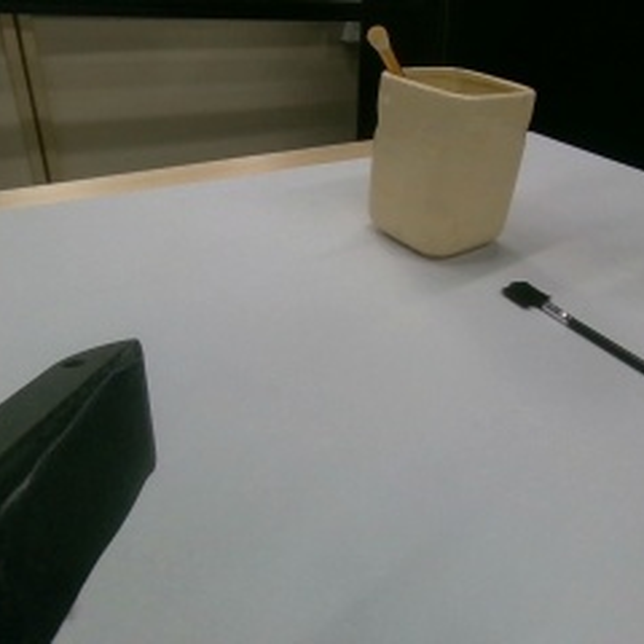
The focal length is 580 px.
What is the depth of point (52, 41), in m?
1.270
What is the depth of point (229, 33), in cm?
151.2
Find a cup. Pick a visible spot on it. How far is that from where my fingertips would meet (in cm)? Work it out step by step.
Where the fingertips would meet: at (417, 361), depth ~ 11.4 cm
Cup: at (449, 162), depth ~ 36.0 cm
Ahead = object depth - fingertip depth = 36.0 - 11.4 = 24.6 cm
Right of the fingertips ~ 4.1 cm
Down from the fingertips ~ -10.7 cm
Distance = sqrt(ahead**2 + right**2 + down**2) = sqrt(24.6**2 + 4.1**2 + (-10.7)**2) = 27.1 cm
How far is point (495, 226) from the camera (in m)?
0.417
